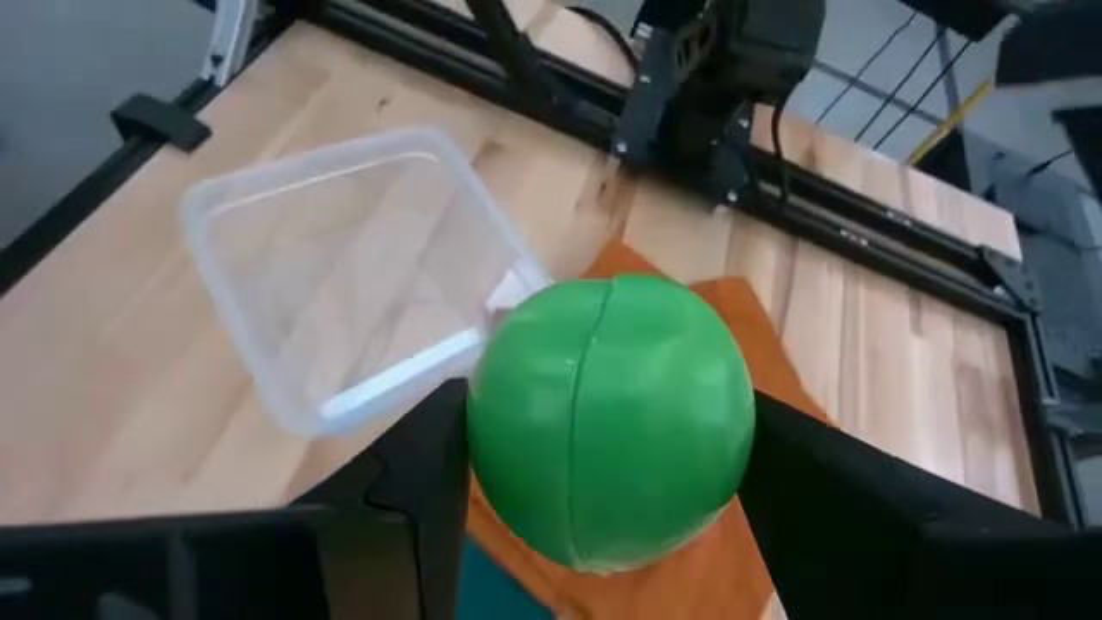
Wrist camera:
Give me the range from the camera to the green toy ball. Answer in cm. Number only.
7.8
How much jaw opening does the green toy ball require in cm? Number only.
4.5
